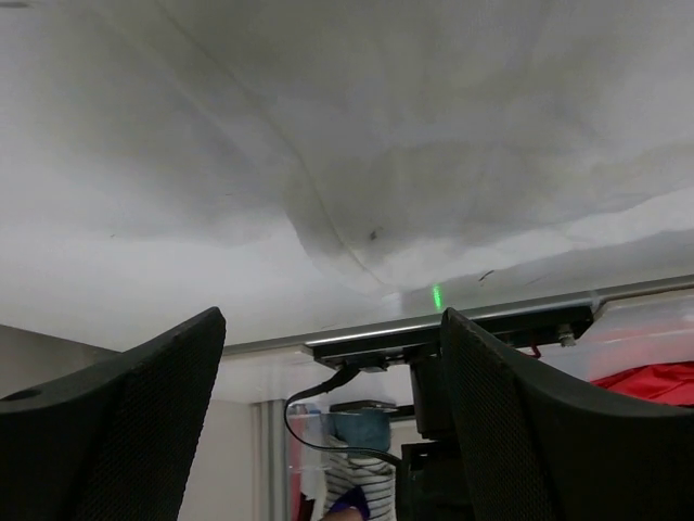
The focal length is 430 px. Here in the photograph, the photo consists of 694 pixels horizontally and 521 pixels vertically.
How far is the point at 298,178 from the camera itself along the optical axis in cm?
13.0

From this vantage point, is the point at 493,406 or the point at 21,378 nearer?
the point at 493,406

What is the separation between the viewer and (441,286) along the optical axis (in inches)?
9.17

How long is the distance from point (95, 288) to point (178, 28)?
159mm

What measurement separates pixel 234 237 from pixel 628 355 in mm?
489

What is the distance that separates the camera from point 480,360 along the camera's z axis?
10.1 cm

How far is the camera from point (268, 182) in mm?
131

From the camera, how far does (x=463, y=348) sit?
0.116m

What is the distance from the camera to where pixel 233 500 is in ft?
1.690

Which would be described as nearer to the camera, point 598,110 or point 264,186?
point 598,110

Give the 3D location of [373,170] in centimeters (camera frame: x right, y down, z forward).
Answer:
(0.8, -2.8, 12.8)

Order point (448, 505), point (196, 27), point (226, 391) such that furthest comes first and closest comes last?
1. point (226, 391)
2. point (448, 505)
3. point (196, 27)

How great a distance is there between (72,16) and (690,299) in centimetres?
32.6

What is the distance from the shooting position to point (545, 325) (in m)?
0.305

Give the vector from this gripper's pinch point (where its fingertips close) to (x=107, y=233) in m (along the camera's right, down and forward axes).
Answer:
(-0.081, -0.028, 0.004)

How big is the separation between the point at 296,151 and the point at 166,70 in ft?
0.126

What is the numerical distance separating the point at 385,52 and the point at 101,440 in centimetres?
9.2

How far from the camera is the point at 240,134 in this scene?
0.359ft

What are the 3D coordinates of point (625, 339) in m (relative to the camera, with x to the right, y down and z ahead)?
(0.249, 0.067, 0.378)

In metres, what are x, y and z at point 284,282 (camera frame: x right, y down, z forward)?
(-0.031, 0.009, 0.211)

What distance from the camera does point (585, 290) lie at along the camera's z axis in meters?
0.257

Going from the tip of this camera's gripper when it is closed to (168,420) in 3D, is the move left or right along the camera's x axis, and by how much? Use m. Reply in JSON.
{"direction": "left", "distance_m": 0.037}

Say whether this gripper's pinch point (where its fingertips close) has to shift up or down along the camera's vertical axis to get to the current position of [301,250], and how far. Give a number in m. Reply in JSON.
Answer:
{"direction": "up", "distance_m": 0.023}

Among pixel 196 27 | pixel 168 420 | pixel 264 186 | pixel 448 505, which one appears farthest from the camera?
pixel 448 505

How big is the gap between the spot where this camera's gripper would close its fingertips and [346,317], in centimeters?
13.1

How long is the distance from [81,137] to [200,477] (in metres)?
0.459
